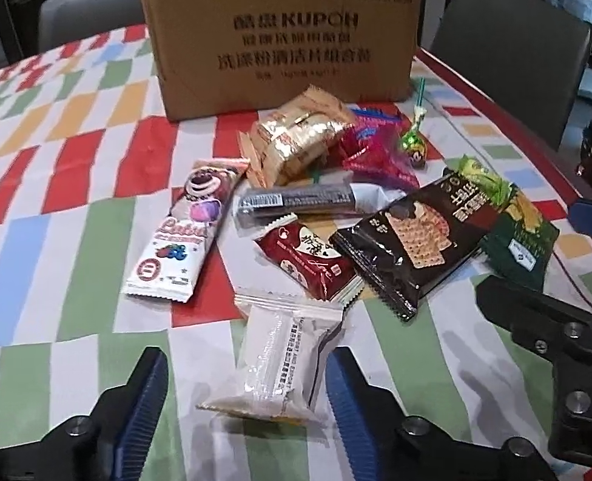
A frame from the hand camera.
Of the spot at pixel (386, 224) and the spot at pixel (179, 184), the more distant from the viewpoint is the spot at pixel (179, 184).
The spot at pixel (57, 290) appears at a camera distance of 187 millimeters.
Seen from the camera, of the spot at pixel (544, 235) and the spot at pixel (326, 278) the further one is the spot at pixel (544, 235).
The spot at pixel (20, 410) is at a depth of 135 millimeters.
Along the camera's viewing axis, the spot at pixel (102, 171) is 265 millimeters out.
In the real scene, the spot at pixel (386, 224) and the spot at pixel (20, 410) are separated by 223 millimeters, point to point.
In the real scene, the spot at pixel (326, 278) and the spot at pixel (102, 171) are separated by 203 millimeters, point to point.
